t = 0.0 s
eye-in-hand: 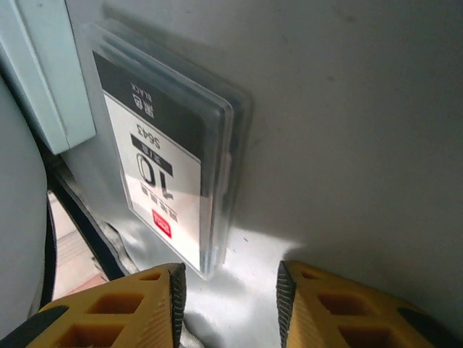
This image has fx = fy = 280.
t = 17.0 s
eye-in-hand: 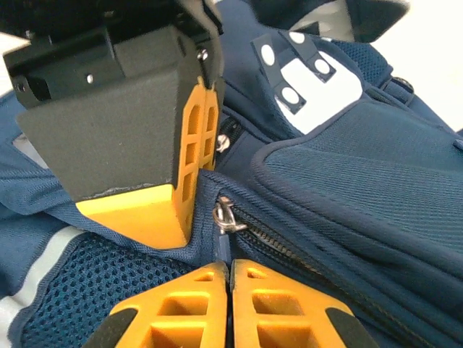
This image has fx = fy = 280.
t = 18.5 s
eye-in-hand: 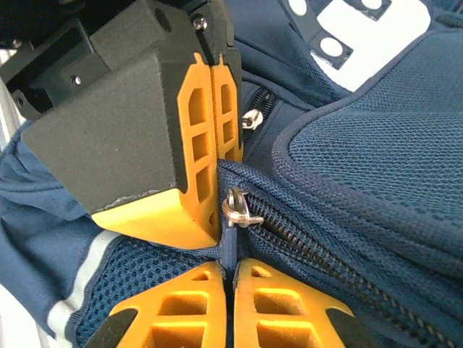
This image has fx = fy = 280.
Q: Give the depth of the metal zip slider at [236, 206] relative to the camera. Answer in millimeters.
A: 86
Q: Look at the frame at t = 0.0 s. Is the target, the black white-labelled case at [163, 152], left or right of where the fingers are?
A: left
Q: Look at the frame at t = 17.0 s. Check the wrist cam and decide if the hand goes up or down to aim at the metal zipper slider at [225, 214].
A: up
